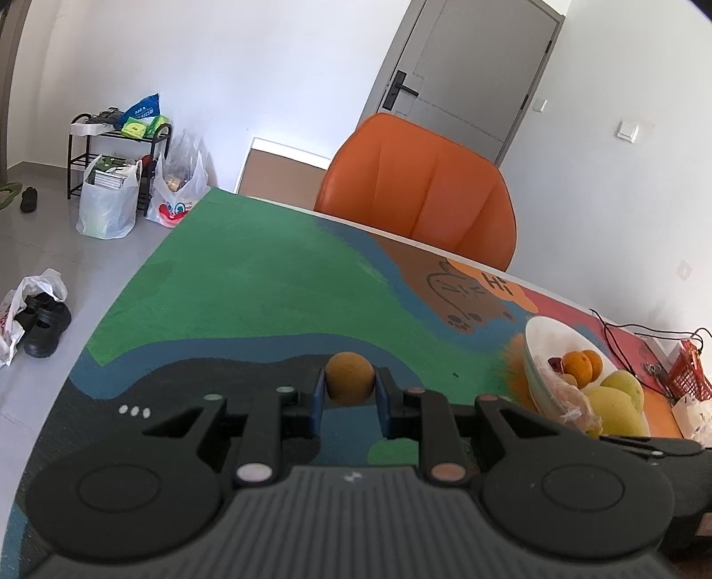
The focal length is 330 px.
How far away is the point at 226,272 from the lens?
0.860 feet

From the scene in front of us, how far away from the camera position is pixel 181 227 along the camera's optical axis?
0.29 m

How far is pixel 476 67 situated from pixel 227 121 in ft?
4.59

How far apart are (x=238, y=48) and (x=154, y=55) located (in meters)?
0.50

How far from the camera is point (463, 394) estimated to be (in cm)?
24.5

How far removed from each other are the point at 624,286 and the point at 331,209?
3.373 ft

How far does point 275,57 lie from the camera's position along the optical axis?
1.33 metres

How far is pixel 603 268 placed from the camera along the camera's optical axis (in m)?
0.97

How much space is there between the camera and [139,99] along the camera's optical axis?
1.32 meters

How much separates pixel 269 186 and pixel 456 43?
130.6 centimetres

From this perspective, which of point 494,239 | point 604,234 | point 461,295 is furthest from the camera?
point 604,234

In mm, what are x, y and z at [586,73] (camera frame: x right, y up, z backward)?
(1182, 1124, -1050)

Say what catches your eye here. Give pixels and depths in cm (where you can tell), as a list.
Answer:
- red basket (687, 369)
- small round brown fruit (349, 378): 13.1 cm
- floor (55, 236)
- painted table mat (249, 285): 26.0 cm

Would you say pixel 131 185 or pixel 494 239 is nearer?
pixel 494 239

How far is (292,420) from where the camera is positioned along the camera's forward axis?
0.302ft

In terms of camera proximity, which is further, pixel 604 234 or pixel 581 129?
pixel 581 129

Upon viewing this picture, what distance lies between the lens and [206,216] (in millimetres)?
323

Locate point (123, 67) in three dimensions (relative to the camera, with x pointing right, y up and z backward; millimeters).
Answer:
(-1289, 1297, -1175)
